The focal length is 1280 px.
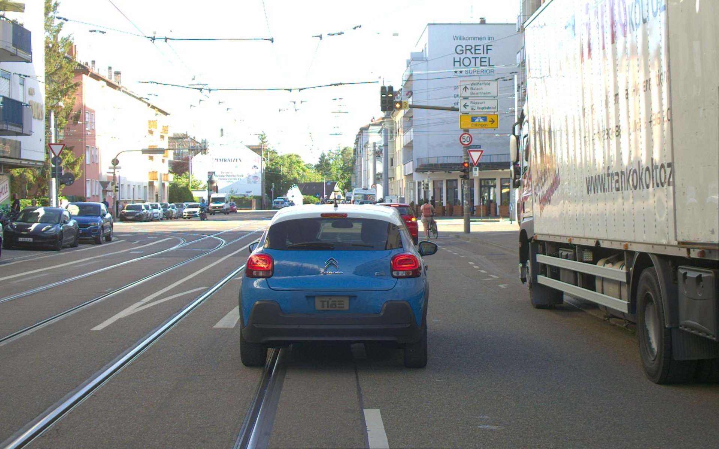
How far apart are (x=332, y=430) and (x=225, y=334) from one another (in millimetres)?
5993

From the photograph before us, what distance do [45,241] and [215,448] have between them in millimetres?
34746

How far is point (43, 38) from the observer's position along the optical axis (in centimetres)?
4845

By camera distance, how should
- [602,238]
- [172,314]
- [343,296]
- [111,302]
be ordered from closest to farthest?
[343,296]
[602,238]
[172,314]
[111,302]

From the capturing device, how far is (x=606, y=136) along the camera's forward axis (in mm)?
12741

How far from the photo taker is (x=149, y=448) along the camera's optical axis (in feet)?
26.4

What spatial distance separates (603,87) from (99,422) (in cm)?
633

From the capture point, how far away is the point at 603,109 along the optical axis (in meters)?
12.8

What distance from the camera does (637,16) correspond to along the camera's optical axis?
11.2 m

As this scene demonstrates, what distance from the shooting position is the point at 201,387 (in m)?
10.6

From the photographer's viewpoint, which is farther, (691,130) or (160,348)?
(160,348)

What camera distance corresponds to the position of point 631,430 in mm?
8964

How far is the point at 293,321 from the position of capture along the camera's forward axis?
10848mm

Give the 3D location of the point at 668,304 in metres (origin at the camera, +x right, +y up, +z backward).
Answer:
(2.60, -0.70, -10.71)

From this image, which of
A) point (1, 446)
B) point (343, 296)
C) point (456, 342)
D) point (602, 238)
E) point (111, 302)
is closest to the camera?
point (1, 446)

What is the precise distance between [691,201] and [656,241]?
1663 mm

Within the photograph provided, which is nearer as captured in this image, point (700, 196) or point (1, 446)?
point (1, 446)

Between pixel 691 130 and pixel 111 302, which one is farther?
pixel 111 302

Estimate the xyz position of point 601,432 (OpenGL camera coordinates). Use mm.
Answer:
(1685, -1458, -8857)

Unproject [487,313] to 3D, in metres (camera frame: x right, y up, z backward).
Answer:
(1.81, -1.29, -17.79)

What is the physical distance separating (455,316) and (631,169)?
19.0 feet

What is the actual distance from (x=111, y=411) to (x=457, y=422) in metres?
2.57

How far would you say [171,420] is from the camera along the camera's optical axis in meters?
9.01
